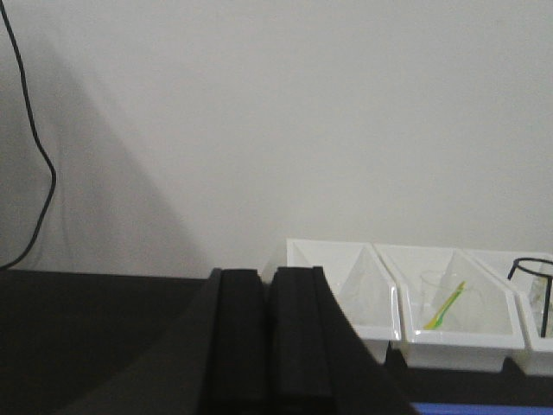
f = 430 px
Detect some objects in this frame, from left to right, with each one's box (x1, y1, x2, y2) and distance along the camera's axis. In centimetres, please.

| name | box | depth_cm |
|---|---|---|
| white plastic bin | [287, 239, 401, 363] | 70.9 |
| white plastic bin | [375, 245, 524, 372] | 62.6 |
| yellow green toothbrush | [423, 281, 465, 329] | 66.4 |
| white plastic bin | [467, 250, 553, 376] | 57.5 |
| black wire holder | [508, 258, 553, 338] | 66.4 |

